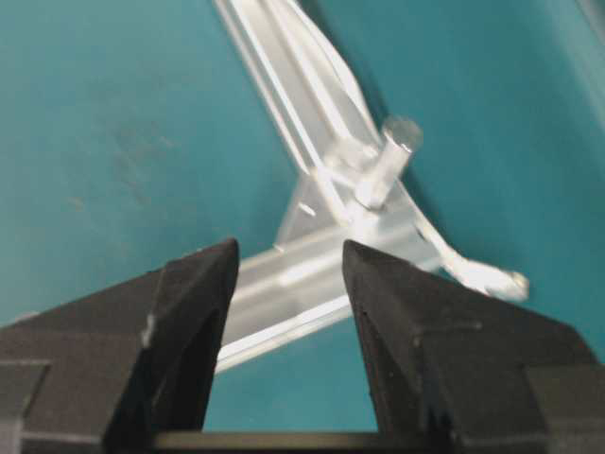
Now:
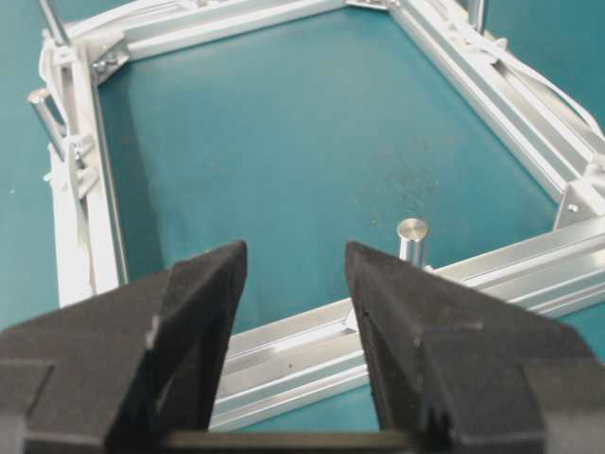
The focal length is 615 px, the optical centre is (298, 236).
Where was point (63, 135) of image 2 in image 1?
out of view
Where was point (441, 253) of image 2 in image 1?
[157, 253]
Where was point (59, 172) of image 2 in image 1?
out of view
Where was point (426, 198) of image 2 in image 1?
[151, 167]
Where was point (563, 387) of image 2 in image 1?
on the gripper
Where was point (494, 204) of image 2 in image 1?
[232, 179]
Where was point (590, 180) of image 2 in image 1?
[329, 172]
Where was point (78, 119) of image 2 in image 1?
out of view
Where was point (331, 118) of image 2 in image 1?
[41, 33]
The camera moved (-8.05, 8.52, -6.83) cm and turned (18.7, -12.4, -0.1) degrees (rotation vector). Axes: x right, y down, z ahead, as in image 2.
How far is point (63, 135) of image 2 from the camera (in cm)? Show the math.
Same point in image 1: out of view, so can't triangulate
Depth ≈ 34.3 cm
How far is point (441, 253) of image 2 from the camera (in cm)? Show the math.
Same point in image 1: (157, 253)
Lens distortion: small
Without the rotation = (157, 253) rotated by (-18.7, 12.4, 0.1) degrees = (289, 461)
Shift in y = 461 - 253 = 208 px
Pixels from centre = 461 - 236 = 225 px
Depth = (focal length × move down - pixels from centre × move ahead) / shift = (615 × 8.52 - 225 × (-6.83)) / 208 = (5239.8 - (-1536.75)) / 208 = 6776.55 / 208 = 32.6 cm
